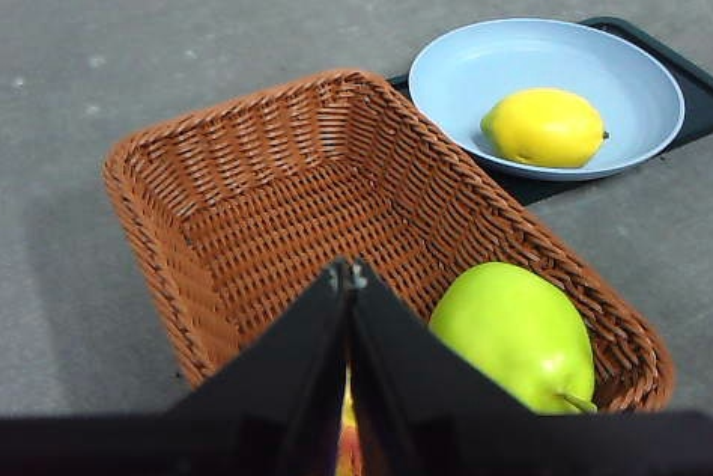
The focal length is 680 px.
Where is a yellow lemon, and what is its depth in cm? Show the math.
Pixel: (545, 125)
Edge pixels: (482, 128), (603, 128)
Apparent size = 603 − 482 = 121 px
Actual size ≈ 8.0 cm
Depth = focal length × actual size ÷ apparent size = 680 × 8.0 ÷ 121 = 45.0 cm
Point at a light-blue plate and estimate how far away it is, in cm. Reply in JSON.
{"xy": [621, 70], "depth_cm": 56.2}
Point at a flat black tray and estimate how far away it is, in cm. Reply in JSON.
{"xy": [697, 91], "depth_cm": 56.1}
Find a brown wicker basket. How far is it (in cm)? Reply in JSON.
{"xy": [262, 190], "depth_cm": 46.7}
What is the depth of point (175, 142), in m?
0.439
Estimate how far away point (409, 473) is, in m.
0.075
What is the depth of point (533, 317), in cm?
29.9
